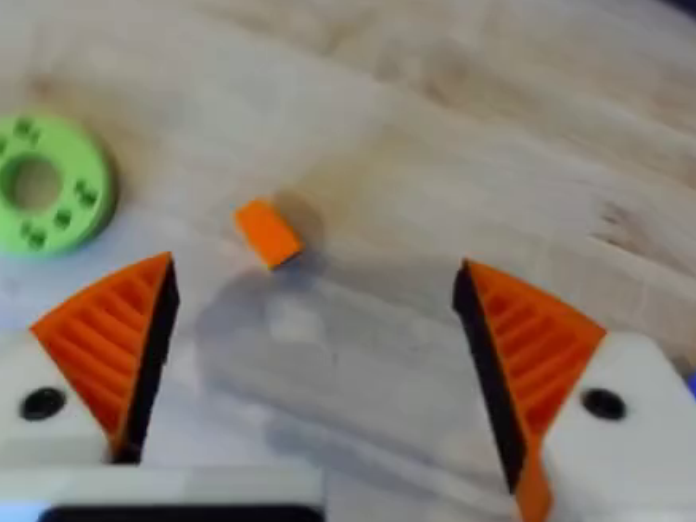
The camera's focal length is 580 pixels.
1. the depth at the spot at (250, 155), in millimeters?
369 mm
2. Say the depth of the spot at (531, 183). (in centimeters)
39.5 cm
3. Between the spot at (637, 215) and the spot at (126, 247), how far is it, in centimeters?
33.7 cm
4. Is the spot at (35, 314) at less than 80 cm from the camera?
yep
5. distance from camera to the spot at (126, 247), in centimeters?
35.5 cm
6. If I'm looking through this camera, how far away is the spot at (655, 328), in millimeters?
404 mm
